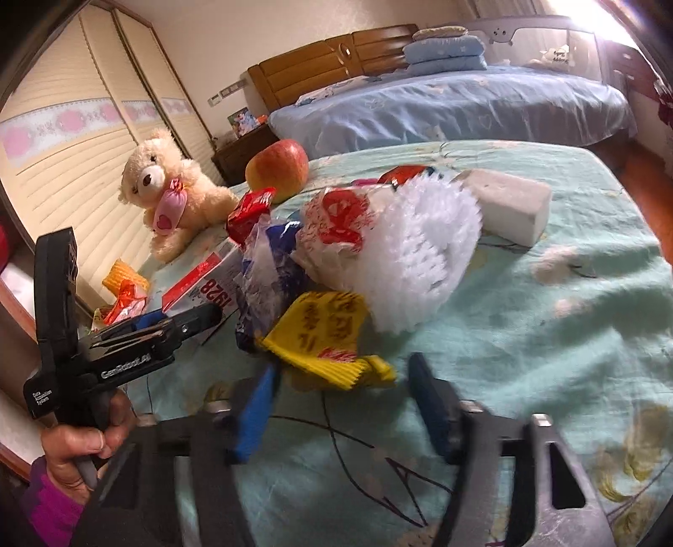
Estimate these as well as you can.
which one closer to camera, the white foam block near <511, 204> or the crumpled yellow wrapper near <324, 333>?
1. the crumpled yellow wrapper
2. the white foam block
1. the crumpled yellow wrapper
which one closer to camera, the spot at <369, 270> or the spot at <454, 316>?
1. the spot at <369, 270>
2. the spot at <454, 316>
1. the spot at <369, 270>
which one closer to camera, the spot at <335, 443> or the spot at <273, 294>?
1. the spot at <273, 294>
2. the spot at <335, 443>
2. the spot at <335, 443>
